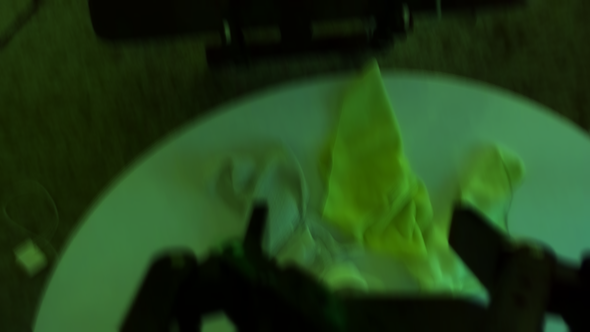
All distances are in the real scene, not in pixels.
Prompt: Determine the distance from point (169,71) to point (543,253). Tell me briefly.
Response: The straight-line distance between point (169,71) and point (543,253) is 137.5 cm.

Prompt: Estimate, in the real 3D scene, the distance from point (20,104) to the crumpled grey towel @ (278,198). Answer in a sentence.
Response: The distance separating point (20,104) and the crumpled grey towel @ (278,198) is roughly 128.1 cm.

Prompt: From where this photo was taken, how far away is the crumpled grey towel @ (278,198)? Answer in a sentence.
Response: The crumpled grey towel @ (278,198) appears at a camera distance of 60.8 cm.

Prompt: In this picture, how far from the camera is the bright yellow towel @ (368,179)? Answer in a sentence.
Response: The bright yellow towel @ (368,179) has a depth from the camera of 58.7 cm.

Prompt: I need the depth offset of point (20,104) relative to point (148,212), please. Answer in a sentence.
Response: Measured from the camera, point (20,104) sits behind point (148,212) by 70.1 cm.

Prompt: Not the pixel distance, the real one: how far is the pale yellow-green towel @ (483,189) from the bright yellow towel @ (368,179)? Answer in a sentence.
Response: Going straight from the pale yellow-green towel @ (483,189) to the bright yellow towel @ (368,179) covers 20.0 cm.

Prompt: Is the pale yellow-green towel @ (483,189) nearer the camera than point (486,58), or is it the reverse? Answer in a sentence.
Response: Weighing the pale yellow-green towel @ (483,189) against point (486,58) for camera distance, the nearer is the pale yellow-green towel @ (483,189).

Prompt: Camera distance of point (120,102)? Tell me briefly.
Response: Along the camera's viewing axis, point (120,102) is 131.6 cm out.

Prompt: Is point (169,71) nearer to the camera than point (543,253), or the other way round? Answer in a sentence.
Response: Between point (169,71) and point (543,253), the nearer to the camera turns out to be point (543,253).

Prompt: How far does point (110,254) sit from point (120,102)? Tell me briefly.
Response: The estimated distance from point (110,254) to point (120,102) is 88.4 cm.

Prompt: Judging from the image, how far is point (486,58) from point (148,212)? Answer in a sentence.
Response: The real-world distance between point (486,58) and point (148,212) is approximately 124.7 cm.

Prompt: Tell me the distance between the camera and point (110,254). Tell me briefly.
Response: From the lens, point (110,254) is about 61.7 cm away.

